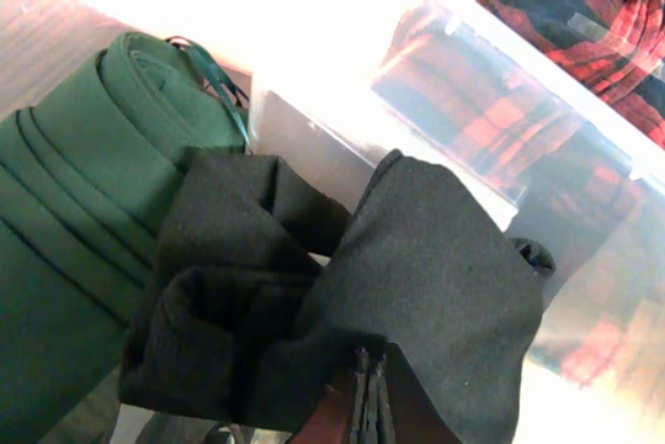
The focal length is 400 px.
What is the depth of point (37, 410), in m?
0.133
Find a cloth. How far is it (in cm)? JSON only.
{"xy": [254, 322], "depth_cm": 11.2}
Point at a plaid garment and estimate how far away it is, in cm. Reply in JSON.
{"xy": [650, 51], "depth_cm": 23.2}
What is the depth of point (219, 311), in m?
0.117
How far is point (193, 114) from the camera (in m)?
0.149
